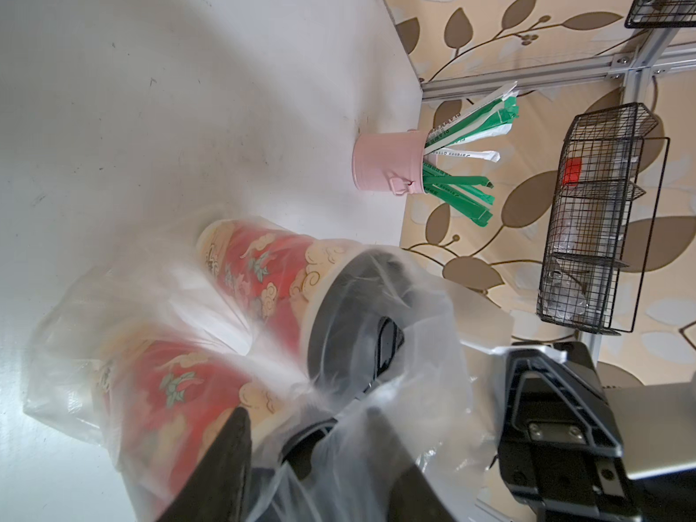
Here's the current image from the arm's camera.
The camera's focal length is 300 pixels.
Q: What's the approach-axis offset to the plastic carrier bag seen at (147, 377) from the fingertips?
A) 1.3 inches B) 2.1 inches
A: B)
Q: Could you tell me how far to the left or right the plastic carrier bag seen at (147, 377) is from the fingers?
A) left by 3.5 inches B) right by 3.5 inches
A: A)
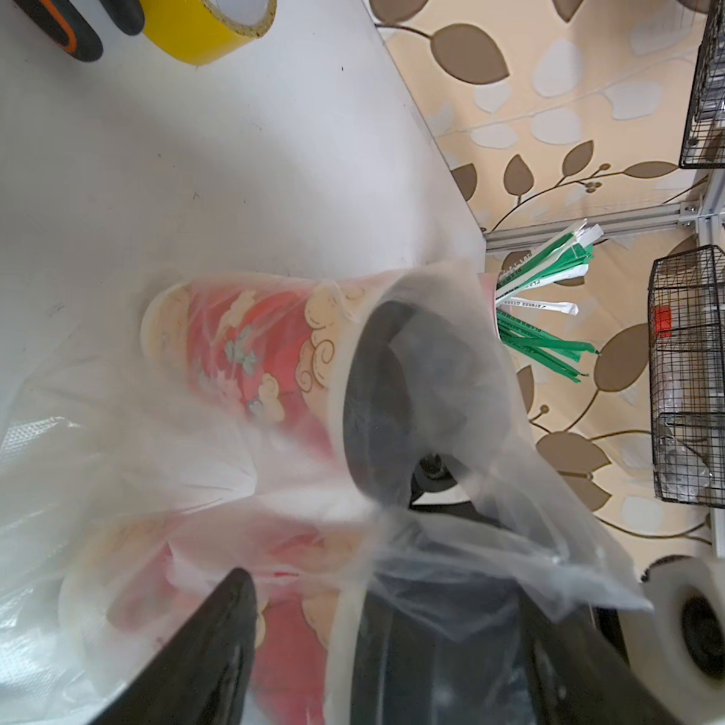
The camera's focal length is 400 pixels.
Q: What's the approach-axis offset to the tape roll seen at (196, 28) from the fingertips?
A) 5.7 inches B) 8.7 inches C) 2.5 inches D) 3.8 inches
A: B)
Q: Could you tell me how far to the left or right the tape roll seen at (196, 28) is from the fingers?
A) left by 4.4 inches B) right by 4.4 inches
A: A)
